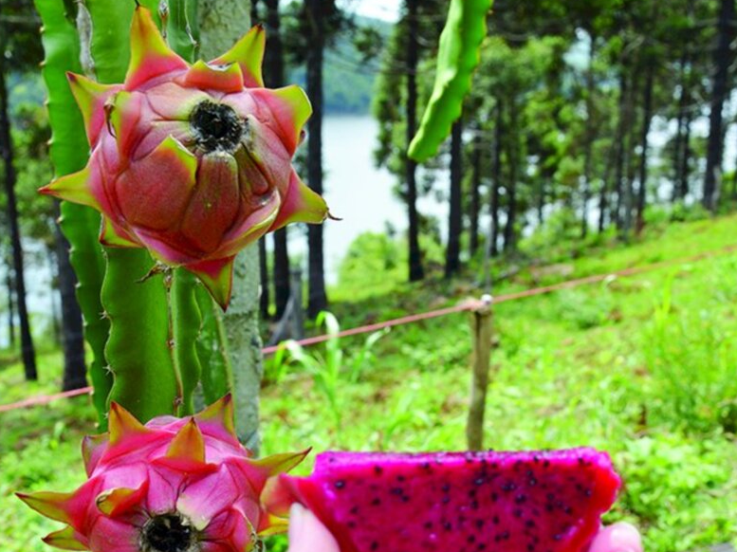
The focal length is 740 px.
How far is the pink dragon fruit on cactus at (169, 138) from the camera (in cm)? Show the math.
Edges: (132, 14), (331, 218)
Real size ~ 23.6 cm
Size in pixels = sqrt((331 - 132)**2 + (218 - 14)**2) = 285 px
Depth = focal length * real size / size in pixels = 740 * 23.6 / 285 = 61.3 cm
